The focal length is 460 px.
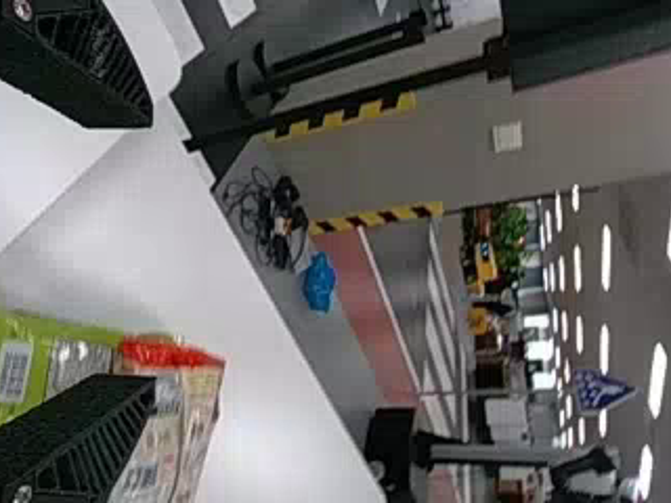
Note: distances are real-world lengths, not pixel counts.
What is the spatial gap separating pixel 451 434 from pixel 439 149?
18.760 ft

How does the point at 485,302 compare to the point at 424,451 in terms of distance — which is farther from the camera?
the point at 485,302

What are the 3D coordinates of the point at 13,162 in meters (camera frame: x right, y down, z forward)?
(-0.243, -0.067, 0.334)

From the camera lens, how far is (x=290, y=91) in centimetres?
269.1

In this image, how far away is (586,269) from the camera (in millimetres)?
8518

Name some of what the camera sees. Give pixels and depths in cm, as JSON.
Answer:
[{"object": "green bag", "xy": [13, 365], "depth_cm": 30.0}, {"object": "worktop", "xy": [265, 420], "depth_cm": 67.8}]

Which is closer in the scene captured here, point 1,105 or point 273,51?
point 1,105

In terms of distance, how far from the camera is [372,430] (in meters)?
3.14

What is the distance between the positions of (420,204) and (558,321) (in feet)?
36.31

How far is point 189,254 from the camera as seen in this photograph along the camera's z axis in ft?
1.81

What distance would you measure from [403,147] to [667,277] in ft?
14.73

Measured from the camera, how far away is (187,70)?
182.2 centimetres

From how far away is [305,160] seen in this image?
7.890ft

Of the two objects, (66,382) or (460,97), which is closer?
(66,382)

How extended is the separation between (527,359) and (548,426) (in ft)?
6.00

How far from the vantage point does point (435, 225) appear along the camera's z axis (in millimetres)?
8098

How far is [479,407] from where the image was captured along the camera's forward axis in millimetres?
9978

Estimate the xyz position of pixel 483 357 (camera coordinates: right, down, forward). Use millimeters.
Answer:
(3376, 2429, 10514)
